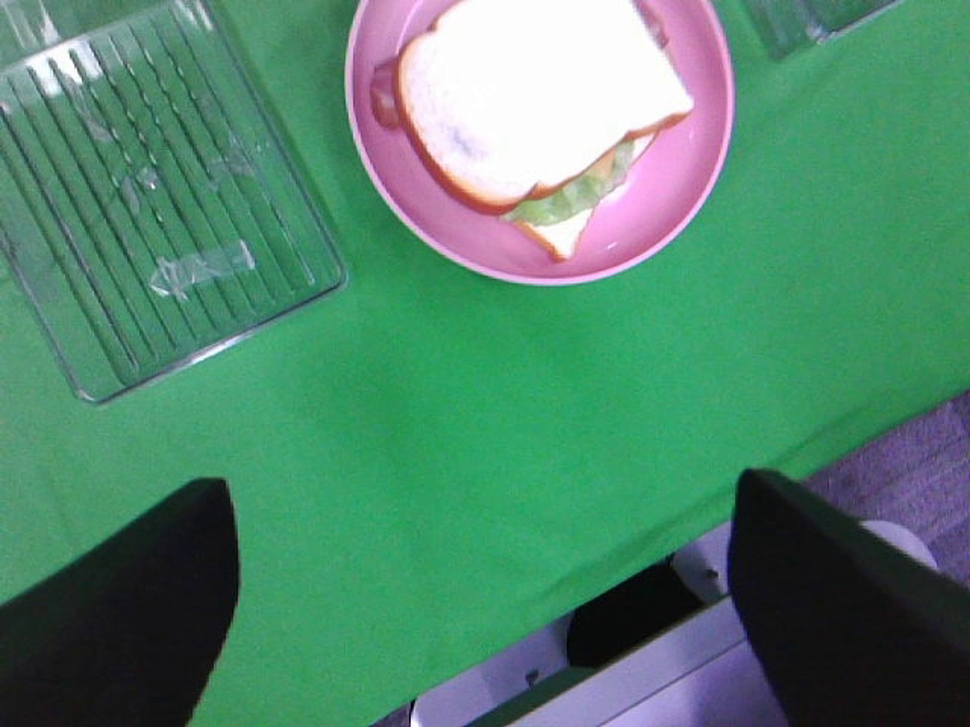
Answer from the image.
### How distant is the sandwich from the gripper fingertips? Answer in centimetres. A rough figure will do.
About 30 cm

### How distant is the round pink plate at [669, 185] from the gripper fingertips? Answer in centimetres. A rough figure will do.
About 35 cm

